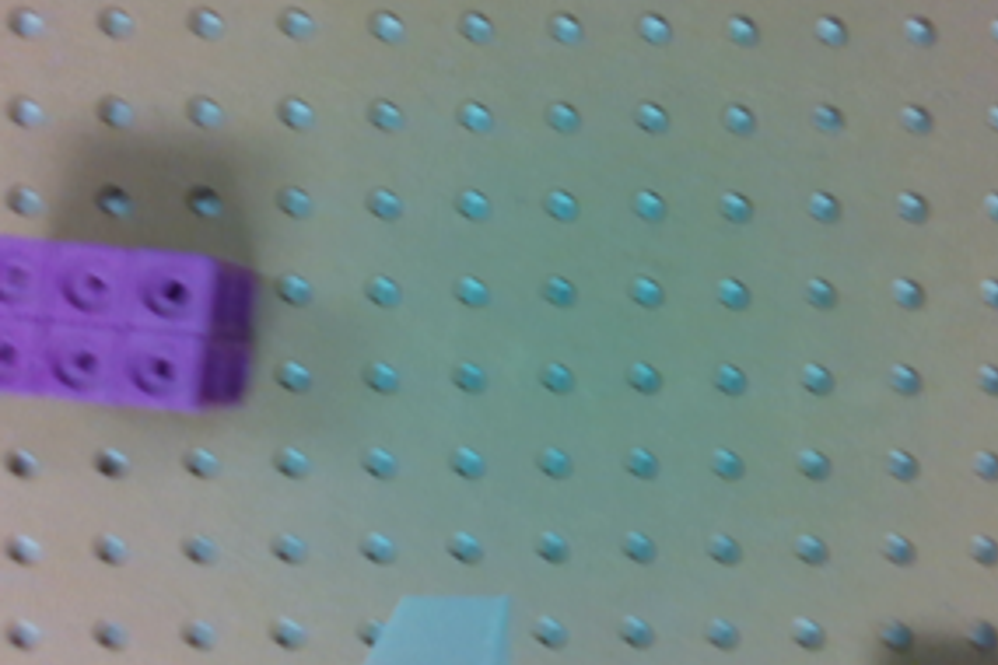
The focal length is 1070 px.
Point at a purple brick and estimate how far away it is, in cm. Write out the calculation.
Pixel: (89, 288)
Opposite edges: (85, 324), (90, 247)
Span in the image = √((90 - 85)² + (324 - 247)²) = 77 px
Actual span ≈ 1.9 cm
Distance = focal length × actual span / span in the image = 1070 × 1.9 / 77 = 26.4 cm
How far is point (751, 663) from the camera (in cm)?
31.3
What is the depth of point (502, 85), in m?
0.30
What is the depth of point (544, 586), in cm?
31.1
